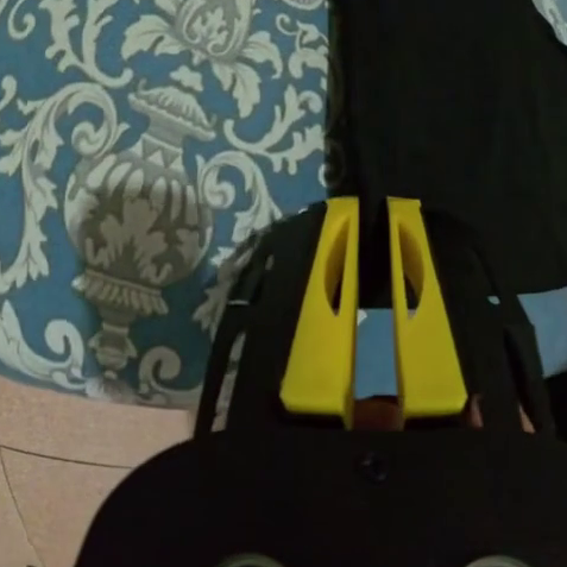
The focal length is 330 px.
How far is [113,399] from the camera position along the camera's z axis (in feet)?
0.56

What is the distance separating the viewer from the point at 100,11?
0.412 ft

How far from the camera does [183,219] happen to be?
168 millimetres

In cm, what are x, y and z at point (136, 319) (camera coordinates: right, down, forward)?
(-7.3, 1.9, 16.3)

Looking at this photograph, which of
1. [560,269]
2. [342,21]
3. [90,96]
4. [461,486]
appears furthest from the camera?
[560,269]

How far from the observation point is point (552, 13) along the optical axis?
0.987 ft

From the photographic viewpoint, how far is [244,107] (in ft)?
0.56

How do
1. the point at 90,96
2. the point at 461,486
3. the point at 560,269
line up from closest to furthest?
the point at 461,486 < the point at 90,96 < the point at 560,269

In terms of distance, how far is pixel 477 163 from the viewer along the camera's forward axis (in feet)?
0.79

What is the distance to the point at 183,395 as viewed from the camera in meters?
0.18

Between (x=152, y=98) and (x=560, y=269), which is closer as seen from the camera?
(x=152, y=98)

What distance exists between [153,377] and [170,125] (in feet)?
0.42

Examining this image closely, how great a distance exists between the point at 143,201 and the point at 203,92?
6.5cm

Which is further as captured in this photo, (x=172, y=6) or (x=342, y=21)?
(x=342, y=21)

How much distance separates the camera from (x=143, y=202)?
15.8cm

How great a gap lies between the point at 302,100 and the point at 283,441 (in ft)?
0.60

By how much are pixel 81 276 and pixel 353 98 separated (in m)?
0.18

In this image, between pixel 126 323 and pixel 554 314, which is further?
pixel 554 314

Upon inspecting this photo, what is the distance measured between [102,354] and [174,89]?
13.6cm

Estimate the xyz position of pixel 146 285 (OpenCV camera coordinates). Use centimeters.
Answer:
(-6.8, 0.3, 16.4)

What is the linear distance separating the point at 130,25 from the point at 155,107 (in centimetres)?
4.8

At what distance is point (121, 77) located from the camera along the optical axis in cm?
14.0

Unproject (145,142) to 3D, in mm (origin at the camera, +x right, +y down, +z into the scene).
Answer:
(-71, -65, 153)
